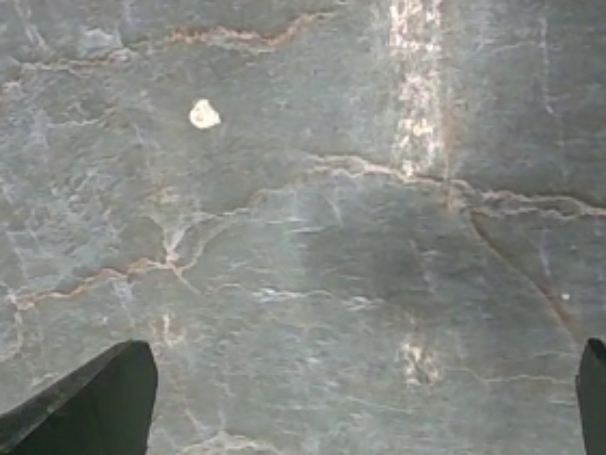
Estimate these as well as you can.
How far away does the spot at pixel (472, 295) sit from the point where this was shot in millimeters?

163

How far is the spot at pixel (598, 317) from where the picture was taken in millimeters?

152

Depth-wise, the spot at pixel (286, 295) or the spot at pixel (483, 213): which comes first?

spot at pixel (483, 213)

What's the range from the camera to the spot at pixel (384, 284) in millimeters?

172

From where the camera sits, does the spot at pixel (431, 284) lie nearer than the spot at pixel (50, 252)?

Yes

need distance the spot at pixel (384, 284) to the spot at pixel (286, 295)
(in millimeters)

23

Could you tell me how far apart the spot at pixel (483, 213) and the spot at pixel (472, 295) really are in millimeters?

17

